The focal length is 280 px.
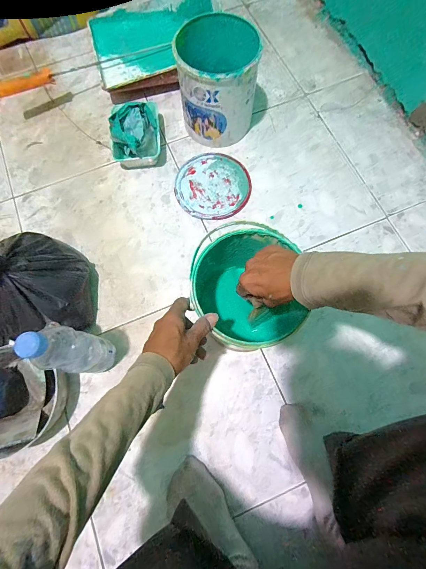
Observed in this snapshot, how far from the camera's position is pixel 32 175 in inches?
26.95

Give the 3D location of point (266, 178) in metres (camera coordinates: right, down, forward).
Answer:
(0.131, -0.259, 0.678)

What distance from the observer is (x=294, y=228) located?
0.636 meters

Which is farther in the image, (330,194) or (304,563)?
(330,194)

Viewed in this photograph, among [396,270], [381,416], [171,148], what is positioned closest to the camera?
[396,270]

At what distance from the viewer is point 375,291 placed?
27.2cm

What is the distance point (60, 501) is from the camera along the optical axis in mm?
189

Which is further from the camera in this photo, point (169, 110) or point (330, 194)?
point (169, 110)

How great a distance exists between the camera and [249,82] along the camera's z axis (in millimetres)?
576

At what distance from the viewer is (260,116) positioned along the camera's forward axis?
73.6cm

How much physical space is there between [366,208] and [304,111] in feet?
1.064

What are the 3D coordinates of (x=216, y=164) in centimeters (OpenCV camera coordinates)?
(0.8, -29.9, 68.9)

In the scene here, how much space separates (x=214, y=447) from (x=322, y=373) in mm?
250

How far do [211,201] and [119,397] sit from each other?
1.680 feet

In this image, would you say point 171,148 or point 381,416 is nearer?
point 381,416

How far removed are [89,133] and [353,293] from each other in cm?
75.7

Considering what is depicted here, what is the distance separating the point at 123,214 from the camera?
649 mm

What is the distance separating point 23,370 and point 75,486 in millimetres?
430

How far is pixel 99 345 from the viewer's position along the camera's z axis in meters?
0.491

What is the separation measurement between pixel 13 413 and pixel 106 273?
12.51 inches

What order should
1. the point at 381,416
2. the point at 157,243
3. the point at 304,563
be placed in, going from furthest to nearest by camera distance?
the point at 157,243 → the point at 381,416 → the point at 304,563

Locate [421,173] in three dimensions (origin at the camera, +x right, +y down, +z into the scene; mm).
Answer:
(510, -272, 676)

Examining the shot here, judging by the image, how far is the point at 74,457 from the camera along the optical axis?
210mm
